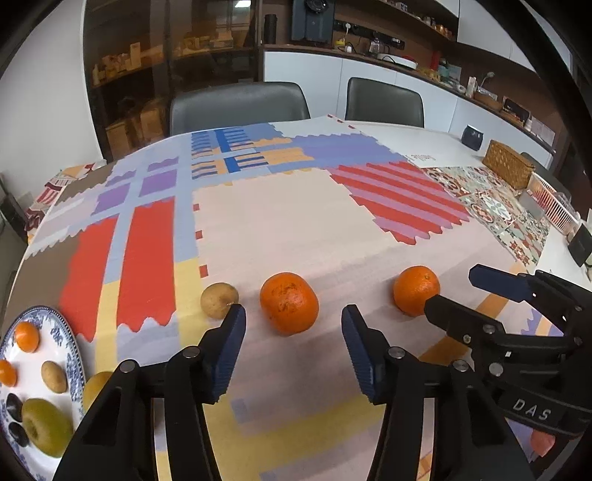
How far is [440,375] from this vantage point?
63 mm

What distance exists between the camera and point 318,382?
0.129m

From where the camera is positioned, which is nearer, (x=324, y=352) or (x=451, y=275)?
(x=324, y=352)

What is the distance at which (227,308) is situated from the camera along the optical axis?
14.5 cm

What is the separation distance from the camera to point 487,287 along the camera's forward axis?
0.413 feet

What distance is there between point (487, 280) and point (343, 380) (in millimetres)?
131

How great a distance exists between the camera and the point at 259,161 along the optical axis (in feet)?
1.075

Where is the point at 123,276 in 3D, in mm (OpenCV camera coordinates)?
(-163, 23, 173)

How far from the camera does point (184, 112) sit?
423mm

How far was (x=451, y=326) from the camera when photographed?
0.096 m

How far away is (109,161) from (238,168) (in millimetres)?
1027

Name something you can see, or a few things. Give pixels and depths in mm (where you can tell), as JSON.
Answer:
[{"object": "patchwork tablecloth", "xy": [281, 222], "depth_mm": 232}, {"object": "wicker basket", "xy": [509, 168]}]

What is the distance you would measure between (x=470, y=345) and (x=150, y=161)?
0.496 meters

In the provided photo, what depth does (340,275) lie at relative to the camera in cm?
18.9

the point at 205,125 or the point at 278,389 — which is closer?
the point at 278,389

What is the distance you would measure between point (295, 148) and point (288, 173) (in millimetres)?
97

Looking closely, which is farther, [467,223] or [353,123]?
[353,123]

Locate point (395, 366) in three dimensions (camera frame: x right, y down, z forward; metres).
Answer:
(0.036, 0.041, 0.068)
